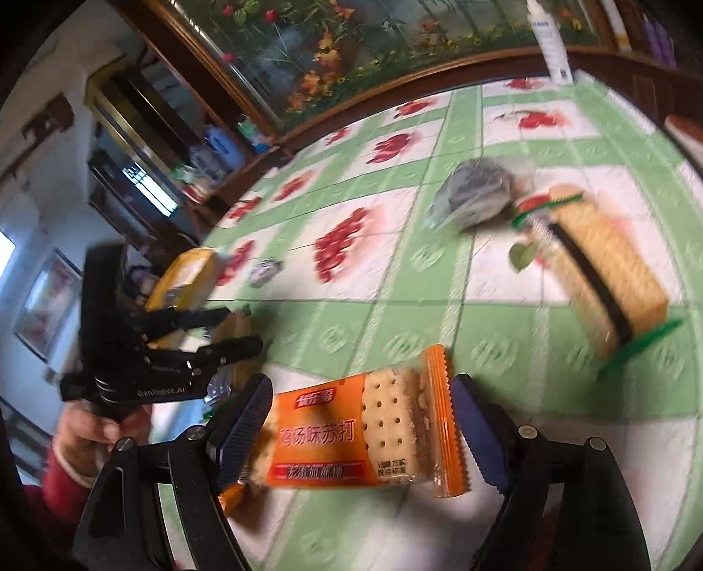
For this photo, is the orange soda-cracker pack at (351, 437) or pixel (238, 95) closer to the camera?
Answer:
the orange soda-cracker pack at (351, 437)
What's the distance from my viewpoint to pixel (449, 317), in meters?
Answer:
It's about 0.144 m away.
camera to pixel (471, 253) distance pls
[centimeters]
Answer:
Roughly 16.3 cm.
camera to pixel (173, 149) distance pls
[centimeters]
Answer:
About 174.8 cm.
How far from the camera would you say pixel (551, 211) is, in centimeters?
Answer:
Around 12.3 cm.
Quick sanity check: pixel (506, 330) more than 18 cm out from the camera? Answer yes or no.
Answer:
no
